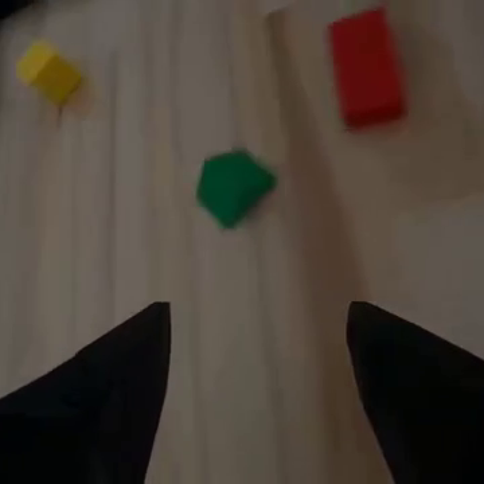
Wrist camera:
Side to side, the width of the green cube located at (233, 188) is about 0.04 m.
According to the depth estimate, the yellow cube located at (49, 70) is 0.31 m from the camera.
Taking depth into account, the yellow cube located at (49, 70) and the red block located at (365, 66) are 0.22 m apart.
